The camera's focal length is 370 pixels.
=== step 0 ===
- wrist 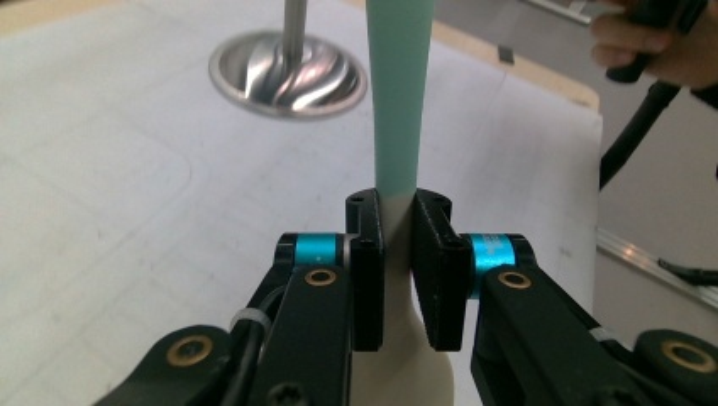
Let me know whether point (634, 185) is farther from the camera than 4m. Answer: No.
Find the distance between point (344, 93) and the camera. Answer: 0.343m.
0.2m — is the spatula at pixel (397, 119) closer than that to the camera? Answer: Yes.
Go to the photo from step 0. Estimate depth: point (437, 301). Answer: 0.078m.
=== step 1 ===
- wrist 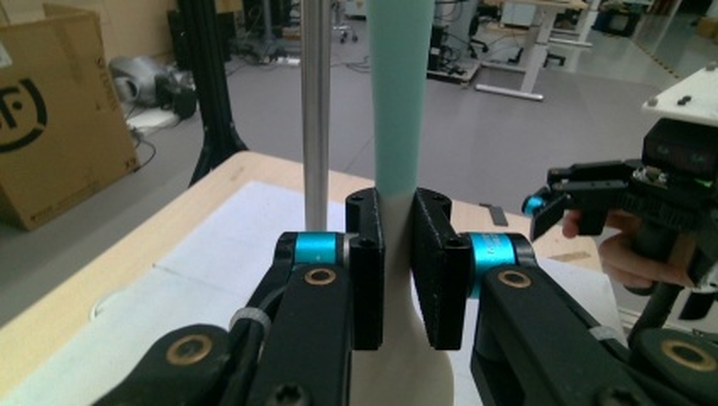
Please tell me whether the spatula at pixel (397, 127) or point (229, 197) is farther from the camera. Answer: Point (229, 197).
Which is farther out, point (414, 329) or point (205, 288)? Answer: Point (205, 288).
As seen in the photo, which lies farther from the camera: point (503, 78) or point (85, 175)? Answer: Point (503, 78).
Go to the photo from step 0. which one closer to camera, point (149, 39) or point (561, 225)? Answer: Point (561, 225).
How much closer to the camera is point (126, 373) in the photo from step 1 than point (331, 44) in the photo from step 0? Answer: 0.069m.
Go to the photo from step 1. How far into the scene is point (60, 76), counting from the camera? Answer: 1.310m.
